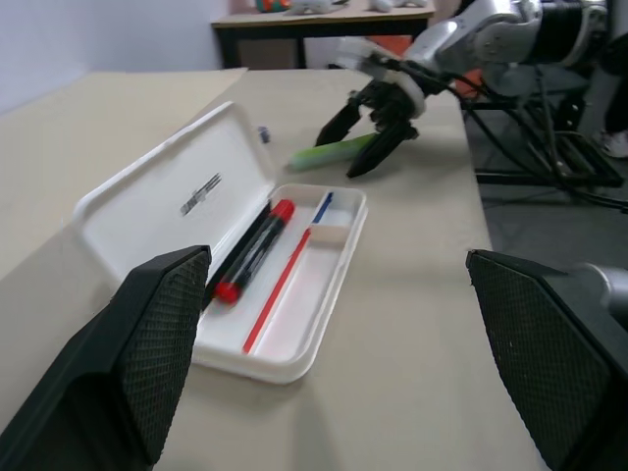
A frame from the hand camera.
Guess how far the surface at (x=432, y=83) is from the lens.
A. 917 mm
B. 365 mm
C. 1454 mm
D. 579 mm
B
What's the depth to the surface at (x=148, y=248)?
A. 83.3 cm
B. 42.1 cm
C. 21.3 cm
C
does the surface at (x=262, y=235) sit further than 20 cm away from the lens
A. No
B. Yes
B
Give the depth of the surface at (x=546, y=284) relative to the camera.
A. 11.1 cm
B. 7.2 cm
B
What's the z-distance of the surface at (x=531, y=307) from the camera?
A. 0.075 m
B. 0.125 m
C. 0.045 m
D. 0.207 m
A
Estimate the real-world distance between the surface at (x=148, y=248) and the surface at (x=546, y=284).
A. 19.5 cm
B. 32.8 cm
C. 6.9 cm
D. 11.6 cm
A
